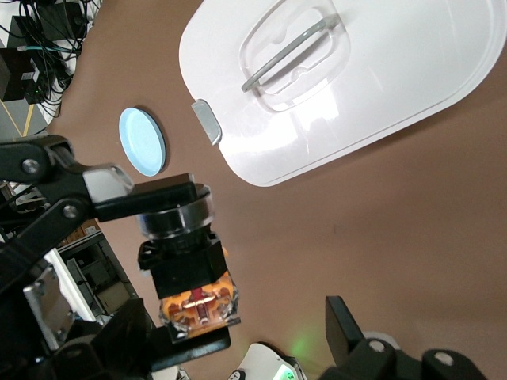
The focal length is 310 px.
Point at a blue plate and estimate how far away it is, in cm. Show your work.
Location: (141, 138)
Edges: (131, 107), (154, 175)
Size in pixels = sqrt((154 - 131)^2 + (175 - 107)^2) = 72 px
Actual size: about 18.0 cm
Distance = focal length * actual size / size in pixels = 310 * 18.0 / 72 = 77.5 cm
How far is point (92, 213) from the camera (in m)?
0.173
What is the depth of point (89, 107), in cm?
92.4
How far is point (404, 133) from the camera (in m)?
0.421
